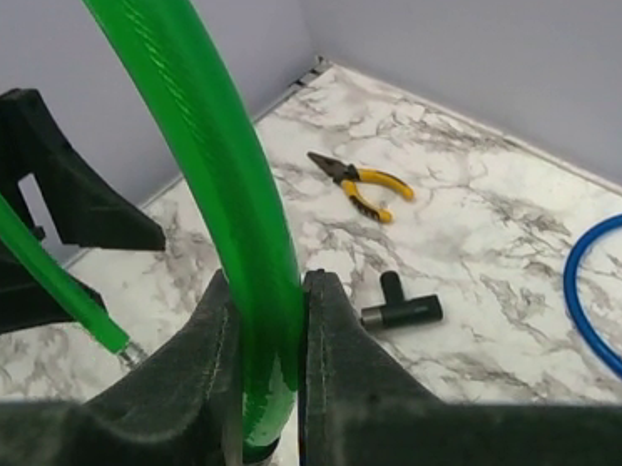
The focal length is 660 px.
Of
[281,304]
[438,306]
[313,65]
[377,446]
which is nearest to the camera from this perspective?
[377,446]

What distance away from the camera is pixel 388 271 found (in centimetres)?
66.8

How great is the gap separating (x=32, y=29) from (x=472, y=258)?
0.54 meters

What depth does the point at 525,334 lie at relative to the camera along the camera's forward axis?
1.983ft

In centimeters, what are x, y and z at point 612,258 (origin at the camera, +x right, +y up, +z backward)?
(29.2, -2.4, -63.1)

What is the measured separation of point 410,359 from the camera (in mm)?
620

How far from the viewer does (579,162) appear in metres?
0.71

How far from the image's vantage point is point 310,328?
0.360ft

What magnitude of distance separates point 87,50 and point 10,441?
2.623 feet

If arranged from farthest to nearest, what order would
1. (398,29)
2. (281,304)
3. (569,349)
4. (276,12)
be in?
(276,12) → (398,29) → (569,349) → (281,304)

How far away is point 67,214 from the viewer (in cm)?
39.6

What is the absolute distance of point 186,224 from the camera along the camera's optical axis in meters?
0.81

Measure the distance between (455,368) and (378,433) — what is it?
0.59m

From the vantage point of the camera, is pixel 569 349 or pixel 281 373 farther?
pixel 569 349

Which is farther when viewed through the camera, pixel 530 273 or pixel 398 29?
pixel 398 29

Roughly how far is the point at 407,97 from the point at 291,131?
0.16 metres

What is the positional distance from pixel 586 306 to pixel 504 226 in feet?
0.40

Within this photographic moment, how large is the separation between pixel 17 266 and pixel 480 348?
16.56 inches

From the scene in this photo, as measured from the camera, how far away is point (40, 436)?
37mm

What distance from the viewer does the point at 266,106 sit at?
3.191 feet

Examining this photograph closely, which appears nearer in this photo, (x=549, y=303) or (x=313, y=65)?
(x=549, y=303)

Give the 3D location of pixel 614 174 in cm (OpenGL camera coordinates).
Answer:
(32.0, 6.2, -68.4)

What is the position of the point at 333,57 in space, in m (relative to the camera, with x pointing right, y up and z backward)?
(0.034, 0.261, -0.964)
